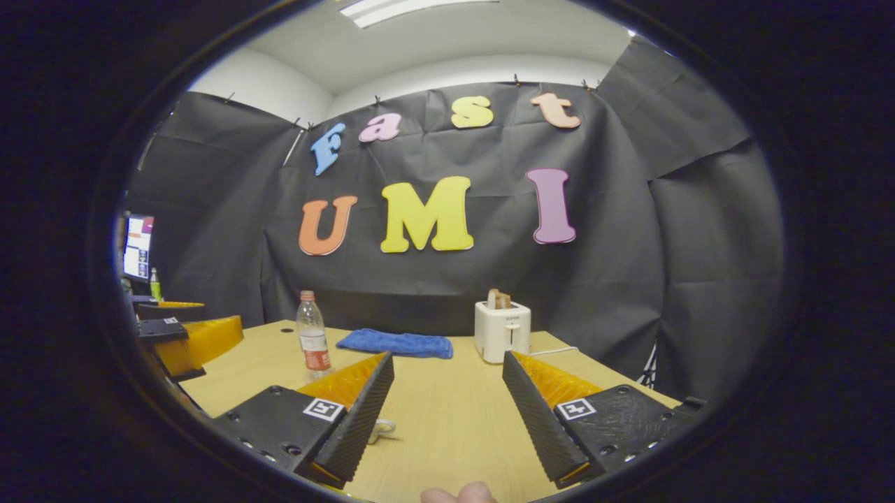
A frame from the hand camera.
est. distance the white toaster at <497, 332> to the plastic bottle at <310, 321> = 43 cm
